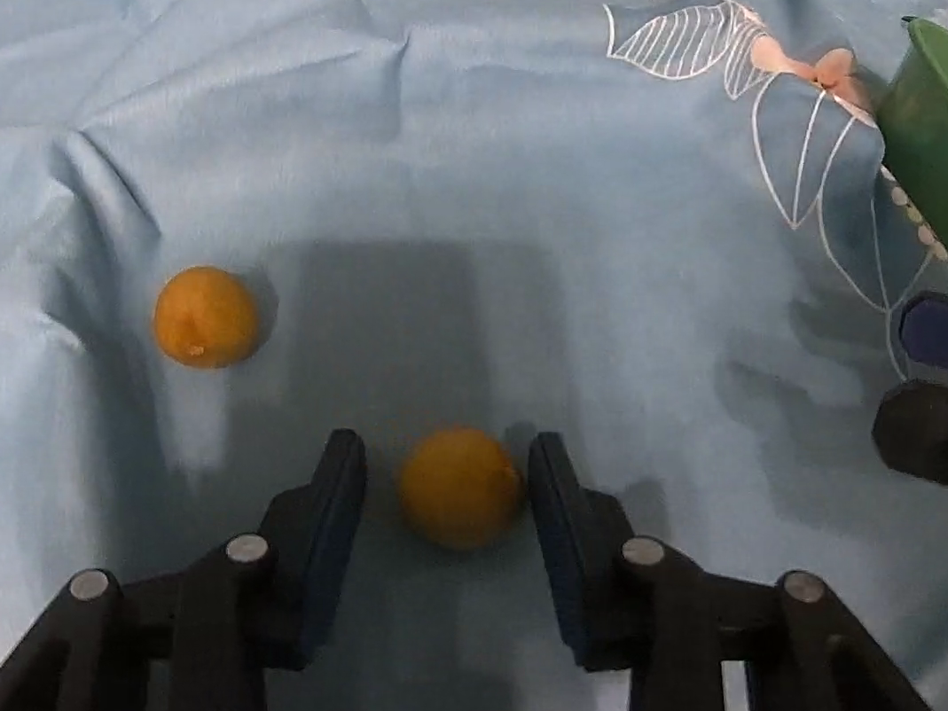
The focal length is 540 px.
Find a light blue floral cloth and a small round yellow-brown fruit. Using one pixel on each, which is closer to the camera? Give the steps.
Light blue floral cloth: pixel (530, 141), depth ~ 18.1 cm
Small round yellow-brown fruit: pixel (461, 489), depth ~ 10.2 cm
Depths: 10.2 < 18.1
Closer: small round yellow-brown fruit
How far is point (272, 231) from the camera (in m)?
0.15
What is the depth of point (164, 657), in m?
0.06
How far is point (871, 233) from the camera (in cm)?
16.8
